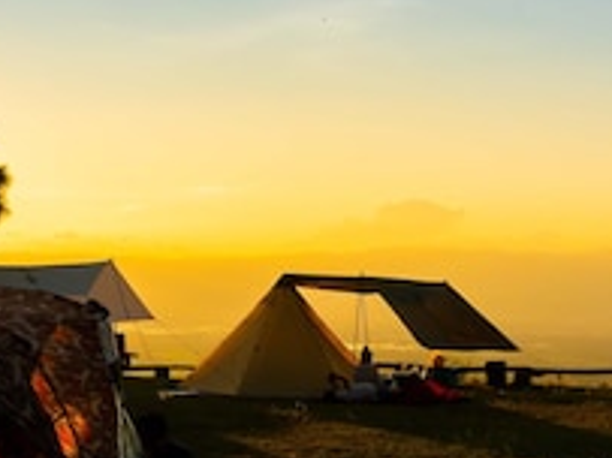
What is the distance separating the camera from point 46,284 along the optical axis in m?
45.3

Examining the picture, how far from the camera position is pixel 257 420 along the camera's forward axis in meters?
27.9

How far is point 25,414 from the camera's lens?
10.5 metres

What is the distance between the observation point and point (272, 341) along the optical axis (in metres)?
34.6

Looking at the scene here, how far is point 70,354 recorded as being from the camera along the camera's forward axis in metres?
12.1

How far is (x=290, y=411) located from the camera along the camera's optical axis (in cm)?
2988

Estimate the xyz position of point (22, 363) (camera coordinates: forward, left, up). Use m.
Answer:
(10.97, 2.28, -1.09)

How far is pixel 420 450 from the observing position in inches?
901

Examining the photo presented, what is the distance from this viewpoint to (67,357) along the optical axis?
1197 cm

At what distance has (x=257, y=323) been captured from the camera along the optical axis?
35.2 metres
